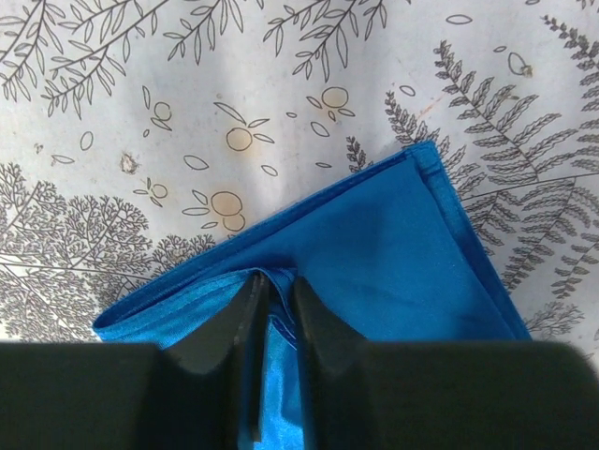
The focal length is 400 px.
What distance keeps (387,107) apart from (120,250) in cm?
11.2

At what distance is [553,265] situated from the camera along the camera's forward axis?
149 mm

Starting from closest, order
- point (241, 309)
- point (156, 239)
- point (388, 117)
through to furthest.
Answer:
point (241, 309) < point (388, 117) < point (156, 239)

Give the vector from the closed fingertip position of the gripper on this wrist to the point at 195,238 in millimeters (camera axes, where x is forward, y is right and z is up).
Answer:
(2, -32, 15)

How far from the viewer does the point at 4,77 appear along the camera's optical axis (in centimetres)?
12.8

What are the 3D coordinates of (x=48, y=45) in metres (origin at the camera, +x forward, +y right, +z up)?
(0.123, -0.079, 0.056)

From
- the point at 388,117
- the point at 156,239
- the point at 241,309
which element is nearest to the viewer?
the point at 241,309

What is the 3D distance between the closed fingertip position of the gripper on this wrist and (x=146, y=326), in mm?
62

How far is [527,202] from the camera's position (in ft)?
0.456

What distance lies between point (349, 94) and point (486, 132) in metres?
0.045

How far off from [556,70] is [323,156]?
0.073 meters

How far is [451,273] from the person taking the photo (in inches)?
5.72

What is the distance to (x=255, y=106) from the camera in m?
0.129

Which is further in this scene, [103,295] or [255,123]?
[103,295]

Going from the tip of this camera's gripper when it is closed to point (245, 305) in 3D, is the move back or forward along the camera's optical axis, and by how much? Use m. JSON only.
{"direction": "back", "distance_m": 0.040}

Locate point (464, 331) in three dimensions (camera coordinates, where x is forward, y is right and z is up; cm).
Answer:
(15.4, 6.3, -4.0)

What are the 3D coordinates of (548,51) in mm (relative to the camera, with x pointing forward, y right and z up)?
(118, 72, 50)

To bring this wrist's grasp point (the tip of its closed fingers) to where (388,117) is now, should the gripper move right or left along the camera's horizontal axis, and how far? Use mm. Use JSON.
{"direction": "right", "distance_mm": 36}

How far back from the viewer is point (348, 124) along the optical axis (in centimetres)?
13.0

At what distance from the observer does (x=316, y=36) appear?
119mm

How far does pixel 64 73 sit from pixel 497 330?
177mm

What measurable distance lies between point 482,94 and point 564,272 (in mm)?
75

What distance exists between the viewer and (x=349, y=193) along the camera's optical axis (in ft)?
0.445

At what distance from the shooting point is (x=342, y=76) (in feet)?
0.406

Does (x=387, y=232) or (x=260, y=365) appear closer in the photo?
(x=260, y=365)

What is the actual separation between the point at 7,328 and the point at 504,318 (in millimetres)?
213

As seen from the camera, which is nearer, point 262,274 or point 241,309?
point 241,309
